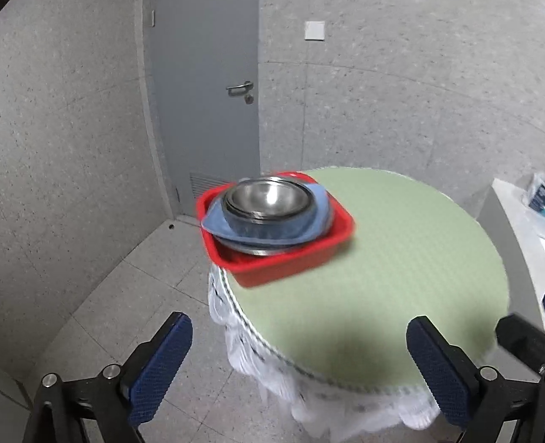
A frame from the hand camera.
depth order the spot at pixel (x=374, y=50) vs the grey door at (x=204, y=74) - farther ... the grey door at (x=204, y=74)
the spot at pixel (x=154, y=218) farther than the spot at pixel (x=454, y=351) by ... 187.5 cm
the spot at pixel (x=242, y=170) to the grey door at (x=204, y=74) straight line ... 56.5 cm
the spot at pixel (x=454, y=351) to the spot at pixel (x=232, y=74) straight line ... 131.0 cm
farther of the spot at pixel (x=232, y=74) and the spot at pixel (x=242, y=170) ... the spot at pixel (x=242, y=170)
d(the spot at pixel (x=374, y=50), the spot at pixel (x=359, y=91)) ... 17.7 cm
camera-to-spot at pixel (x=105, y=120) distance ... 132.1 cm
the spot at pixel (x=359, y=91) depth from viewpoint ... 88.2 cm
